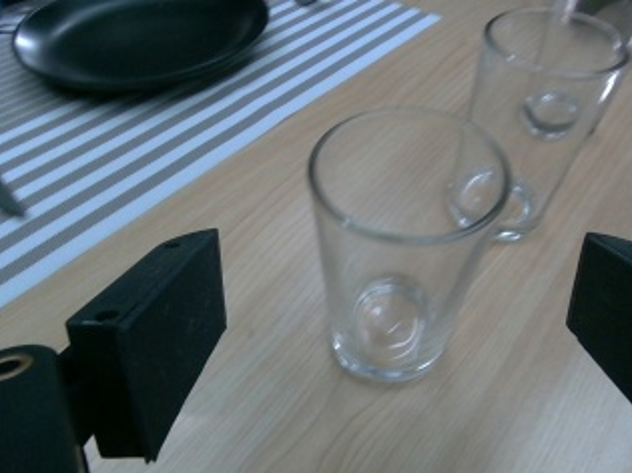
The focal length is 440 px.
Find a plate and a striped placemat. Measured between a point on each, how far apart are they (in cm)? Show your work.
Plate: pixel (107, 45), depth ≈ 39.2 cm
Striped placemat: pixel (93, 155), depth ≈ 30.6 cm
Gap across the image ≈ 12.4 cm
Depth gap = 39.2 - 30.6 = 8.6 cm
Distance = √(gap across the image² + depth gap²) = √(12.4² + 8.6²) = 15.1 cm
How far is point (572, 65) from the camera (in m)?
0.219
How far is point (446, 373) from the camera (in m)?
0.208
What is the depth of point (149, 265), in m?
0.081
